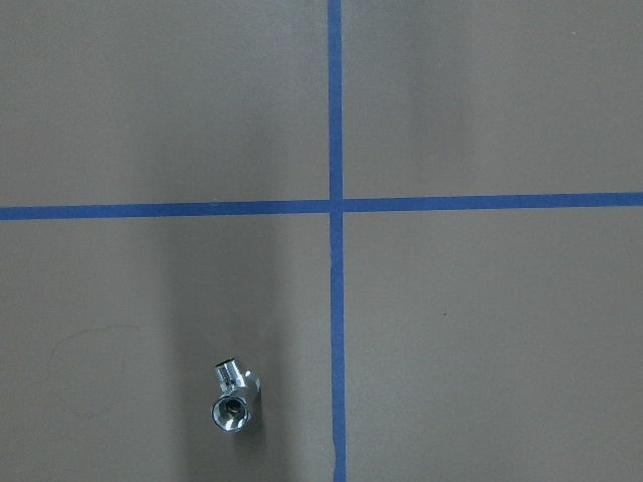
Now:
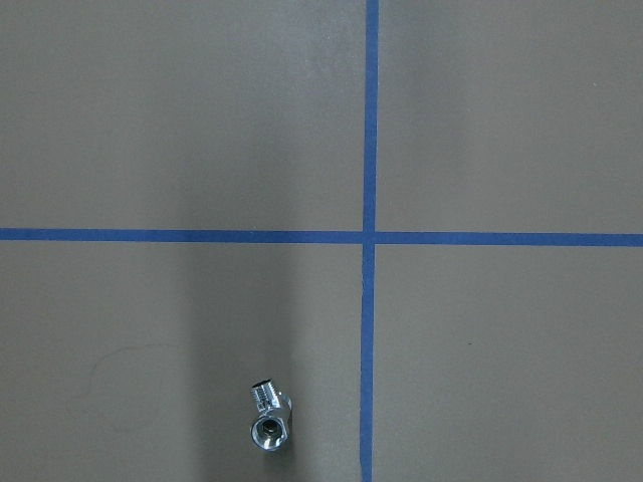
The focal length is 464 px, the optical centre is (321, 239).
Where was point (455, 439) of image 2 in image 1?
[432, 414]
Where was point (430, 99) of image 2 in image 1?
[398, 55]
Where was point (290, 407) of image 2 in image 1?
[258, 385]
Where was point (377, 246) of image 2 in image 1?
[345, 214]
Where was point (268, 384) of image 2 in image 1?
[232, 362]
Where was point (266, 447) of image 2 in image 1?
[228, 428]
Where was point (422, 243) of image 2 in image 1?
[393, 210]
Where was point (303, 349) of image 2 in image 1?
[271, 326]
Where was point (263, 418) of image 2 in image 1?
[225, 398]
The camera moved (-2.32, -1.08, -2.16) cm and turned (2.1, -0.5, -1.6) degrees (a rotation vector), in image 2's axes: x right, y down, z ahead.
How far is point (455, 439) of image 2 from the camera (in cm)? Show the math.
Same point in image 1: (432, 414)
Lens distortion: small
Corrected for the turn = (432, 414) rotated by (-2.1, 0.5, 1.6) degrees = (433, 437)
Parallax in x = 433 - 455 = -22 px
Pixels from centre = 433 - 321 = 112 px
Depth = (focal length * move right - pixels from centre * move ahead) / parallax = (464 * (-2.32) - 112 * (-2.16)) / (-22) = (-1076.48 - (-241.92)) / (-22) = -834.56 / (-22) = 37.9 cm
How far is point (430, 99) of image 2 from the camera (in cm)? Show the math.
Same point in image 1: (398, 55)
Lens distortion: small
Corrected for the turn = (398, 55) rotated by (-2.1, 0.5, 1.6) degrees = (406, 76)
Parallax in x = 406 - 430 = -24 px
Pixels from centre = 406 - 321 = 85 px
Depth = (focal length * move right - pixels from centre * move ahead) / parallax = (464 * (-2.32) - 85 * (-2.16)) / (-24) = (-1076.48 - (-183.6)) / (-24) = -892.88 / (-24) = 37.2 cm
